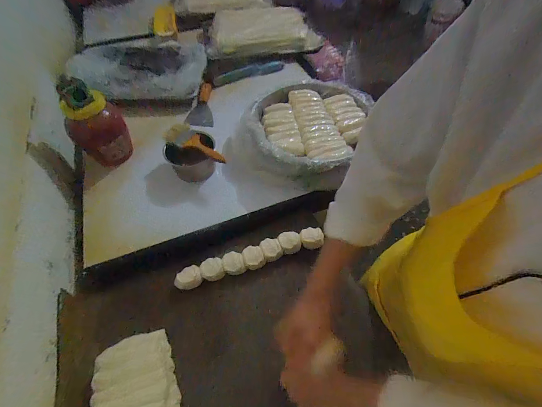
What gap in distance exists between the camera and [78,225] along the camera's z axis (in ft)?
2.251

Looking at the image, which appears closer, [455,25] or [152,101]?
[455,25]

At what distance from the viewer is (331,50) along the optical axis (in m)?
1.717

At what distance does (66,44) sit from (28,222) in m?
0.922

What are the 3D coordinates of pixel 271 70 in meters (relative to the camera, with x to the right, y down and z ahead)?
(0.004, -0.541, 1.094)

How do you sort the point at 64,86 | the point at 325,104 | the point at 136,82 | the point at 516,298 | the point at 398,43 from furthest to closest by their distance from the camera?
1. the point at 398,43
2. the point at 136,82
3. the point at 325,104
4. the point at 64,86
5. the point at 516,298

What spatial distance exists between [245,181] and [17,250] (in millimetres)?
524

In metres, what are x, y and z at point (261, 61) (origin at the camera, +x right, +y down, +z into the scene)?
(-0.037, -0.562, 1.060)

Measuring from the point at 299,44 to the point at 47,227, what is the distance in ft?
3.543

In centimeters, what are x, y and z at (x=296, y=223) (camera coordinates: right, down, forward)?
(6.3, 4.9, 66.5)

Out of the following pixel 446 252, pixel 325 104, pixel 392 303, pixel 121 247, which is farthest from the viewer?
pixel 325 104

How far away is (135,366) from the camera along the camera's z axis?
1.624 feet

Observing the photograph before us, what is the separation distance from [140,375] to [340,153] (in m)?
0.635

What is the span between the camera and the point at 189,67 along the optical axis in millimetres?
1048

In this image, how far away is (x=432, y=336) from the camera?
0.408 meters

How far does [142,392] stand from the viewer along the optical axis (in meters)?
0.463

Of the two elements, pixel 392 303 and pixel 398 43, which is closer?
pixel 392 303

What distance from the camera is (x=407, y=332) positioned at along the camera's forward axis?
0.469 metres

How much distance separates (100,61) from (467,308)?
134.5 centimetres

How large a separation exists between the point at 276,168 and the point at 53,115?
652 millimetres

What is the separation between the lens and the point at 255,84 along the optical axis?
1087 millimetres

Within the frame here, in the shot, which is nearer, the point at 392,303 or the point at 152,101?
the point at 392,303

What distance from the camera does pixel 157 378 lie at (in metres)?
0.482
